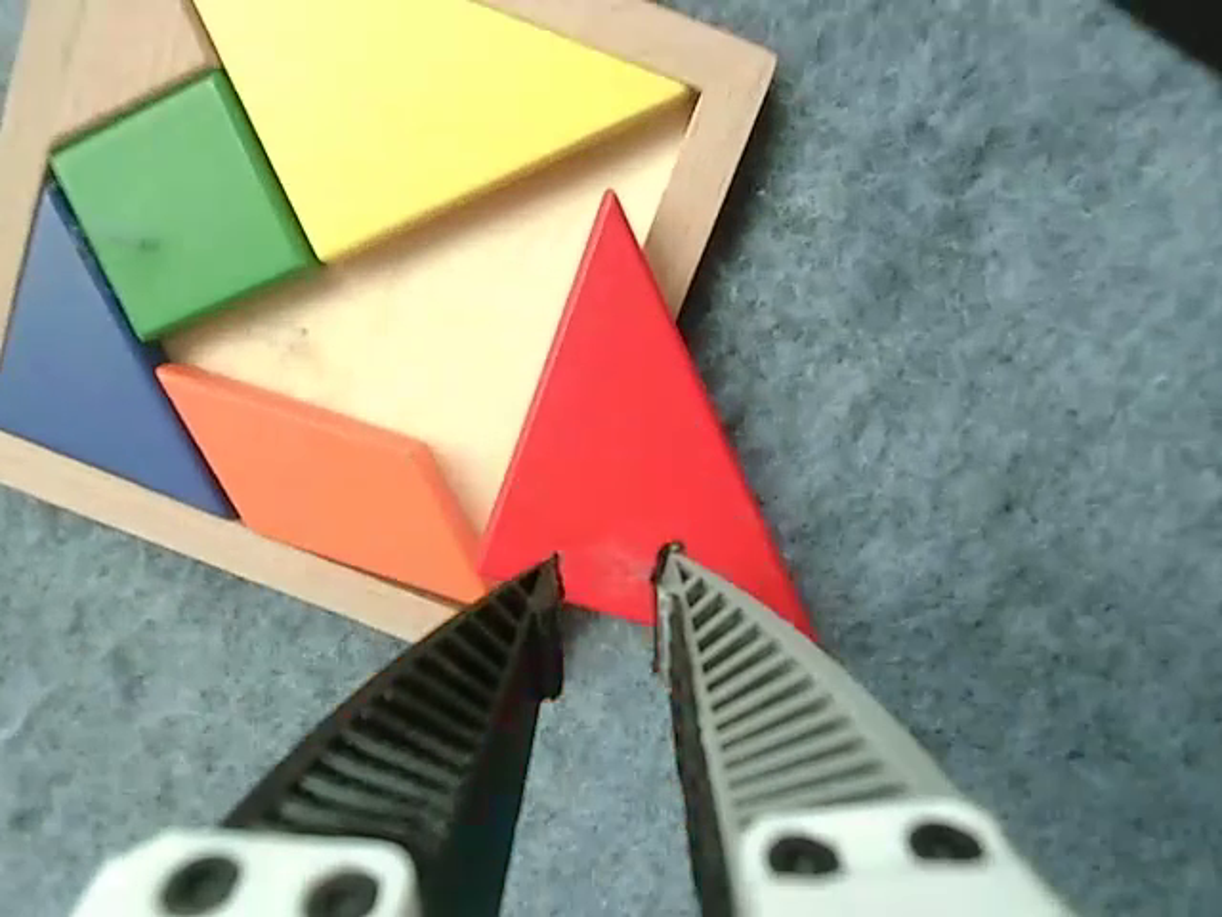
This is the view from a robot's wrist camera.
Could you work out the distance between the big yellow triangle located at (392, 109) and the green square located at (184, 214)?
40 millimetres
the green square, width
35 millimetres
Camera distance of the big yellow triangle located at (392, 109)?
141 millimetres
